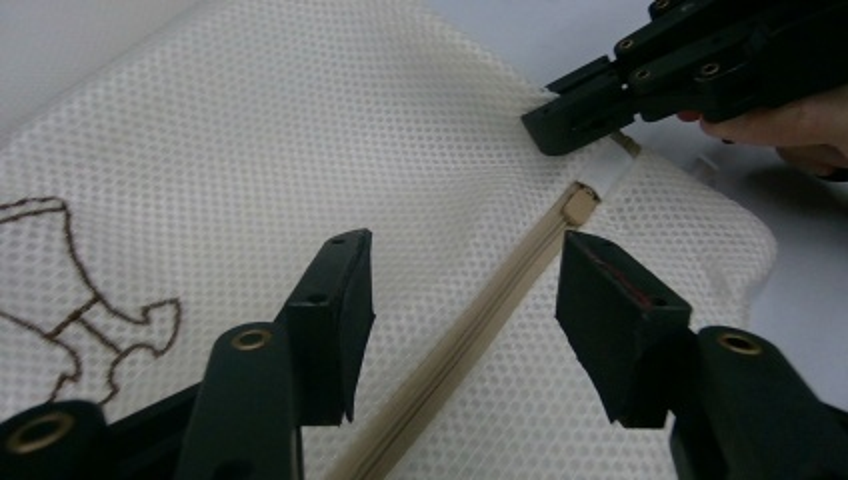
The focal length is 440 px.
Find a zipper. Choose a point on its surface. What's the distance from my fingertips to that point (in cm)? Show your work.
Where the fingertips would meet: pixel (460, 268), depth ≈ 11.4 cm
Zipper: pixel (393, 431), depth ≈ 14.6 cm
Forward = object depth - fingertip depth = 14.6 - 11.4 = 3.2 cm
Right of the fingertips ≈ -2.0 cm
Down from the fingertips ≈ 5.7 cm
Total distance = sqrt(forward^2 + right^2 + down^2) = sqrt(3.2^2 + (-2.0)^2 + 5.7^2) = 6.8 cm
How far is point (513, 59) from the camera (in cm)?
25.0
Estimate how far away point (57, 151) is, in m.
0.170
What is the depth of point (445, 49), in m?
0.212
